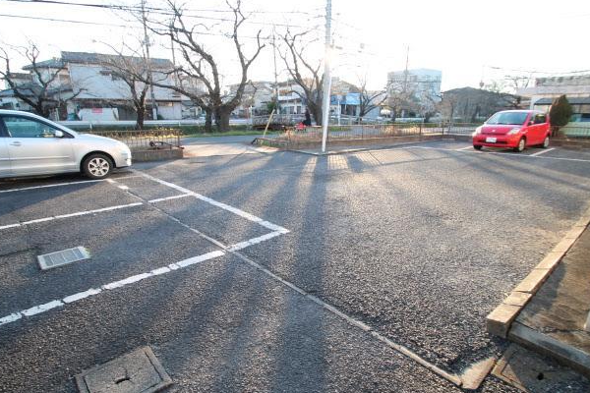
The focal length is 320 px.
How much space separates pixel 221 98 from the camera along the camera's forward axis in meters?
26.8

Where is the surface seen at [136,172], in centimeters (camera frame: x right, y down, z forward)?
(-427, -64, 856)

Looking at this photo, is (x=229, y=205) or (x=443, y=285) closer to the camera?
(x=443, y=285)

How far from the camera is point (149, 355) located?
2174 millimetres

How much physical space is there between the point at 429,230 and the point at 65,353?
4228 millimetres

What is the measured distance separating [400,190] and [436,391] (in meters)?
5.31

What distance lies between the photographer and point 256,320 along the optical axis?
8.34ft

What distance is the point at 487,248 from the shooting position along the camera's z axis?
3.96m

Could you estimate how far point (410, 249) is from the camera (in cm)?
388

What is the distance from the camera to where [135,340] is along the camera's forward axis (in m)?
2.32

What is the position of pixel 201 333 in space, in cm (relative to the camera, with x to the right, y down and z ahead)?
(-71, 104, 240)

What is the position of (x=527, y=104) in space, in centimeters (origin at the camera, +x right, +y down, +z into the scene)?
(2599, -1027, 3620)

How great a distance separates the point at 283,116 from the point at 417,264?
35.0 meters

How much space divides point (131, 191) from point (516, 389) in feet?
22.1

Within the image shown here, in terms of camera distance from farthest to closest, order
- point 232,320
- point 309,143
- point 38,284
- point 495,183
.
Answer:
1. point 309,143
2. point 495,183
3. point 38,284
4. point 232,320

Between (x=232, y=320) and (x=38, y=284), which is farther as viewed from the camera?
(x=38, y=284)

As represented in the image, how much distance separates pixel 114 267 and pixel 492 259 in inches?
164

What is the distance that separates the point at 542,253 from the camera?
378 centimetres

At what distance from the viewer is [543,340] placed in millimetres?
2219

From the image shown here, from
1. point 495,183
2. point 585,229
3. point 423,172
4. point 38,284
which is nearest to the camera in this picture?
point 38,284

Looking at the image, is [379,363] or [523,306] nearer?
[379,363]

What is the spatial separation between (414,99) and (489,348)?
4912 cm

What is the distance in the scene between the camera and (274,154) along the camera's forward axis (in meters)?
12.4
